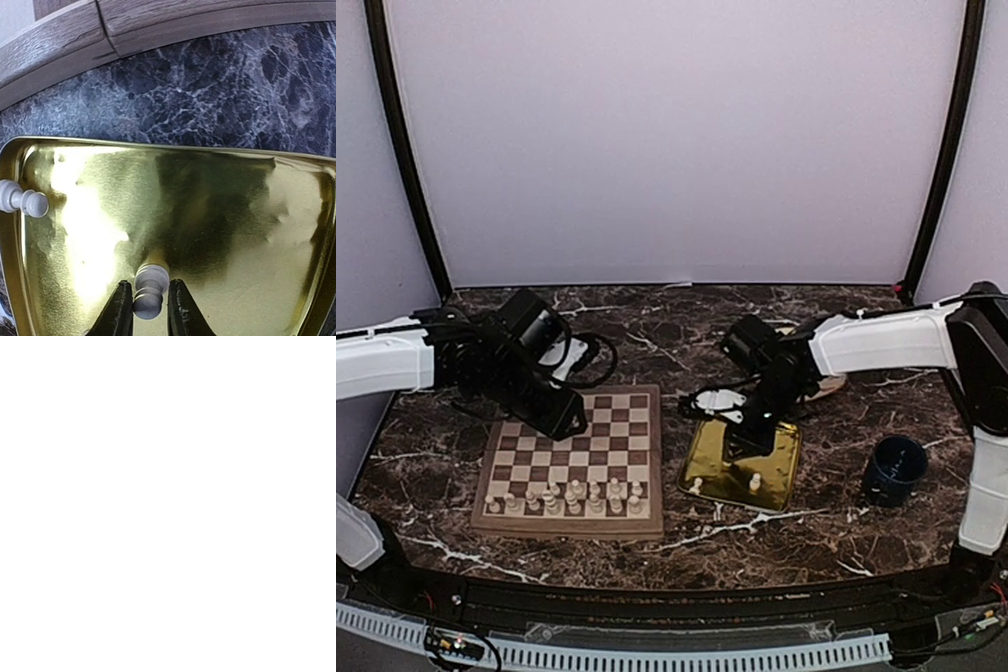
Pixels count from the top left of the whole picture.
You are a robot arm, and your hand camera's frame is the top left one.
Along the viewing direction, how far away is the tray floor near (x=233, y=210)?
103mm

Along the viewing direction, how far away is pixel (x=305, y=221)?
103mm

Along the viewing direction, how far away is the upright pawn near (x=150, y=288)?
82mm

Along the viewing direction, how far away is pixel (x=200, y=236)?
105mm

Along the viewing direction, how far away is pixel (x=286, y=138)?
104mm

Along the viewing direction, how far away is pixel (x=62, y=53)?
81mm

